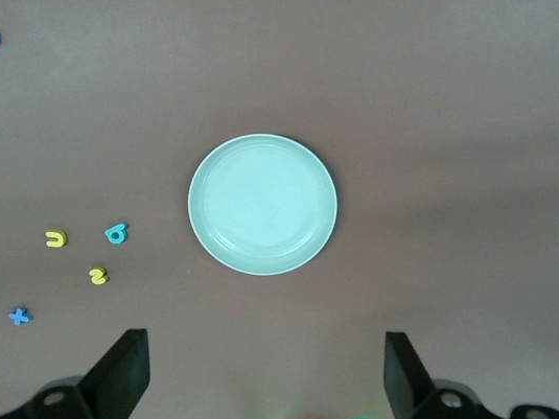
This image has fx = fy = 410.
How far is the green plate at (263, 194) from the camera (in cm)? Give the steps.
True span ≈ 19.8 cm
Edges: (188, 204), (336, 204)
Span in pixels = 336 - 188 = 148 px
Distance = focal length × true span / span in pixels = 410 × 19.8 / 148 = 54.9 cm
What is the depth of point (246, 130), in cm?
53.5
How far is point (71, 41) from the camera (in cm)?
50.3
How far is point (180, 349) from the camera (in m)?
0.63
